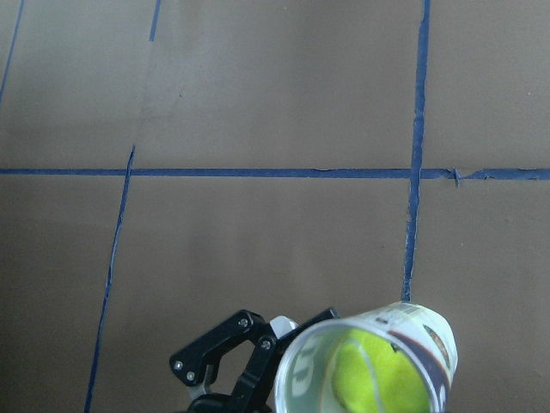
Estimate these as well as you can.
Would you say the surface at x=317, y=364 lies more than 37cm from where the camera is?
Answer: No.
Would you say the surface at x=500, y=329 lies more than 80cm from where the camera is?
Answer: No.
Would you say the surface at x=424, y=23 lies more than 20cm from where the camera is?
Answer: Yes.
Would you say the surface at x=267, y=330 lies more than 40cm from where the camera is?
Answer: No.
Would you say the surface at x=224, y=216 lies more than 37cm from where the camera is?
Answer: Yes.
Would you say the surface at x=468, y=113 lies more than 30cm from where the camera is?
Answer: Yes.
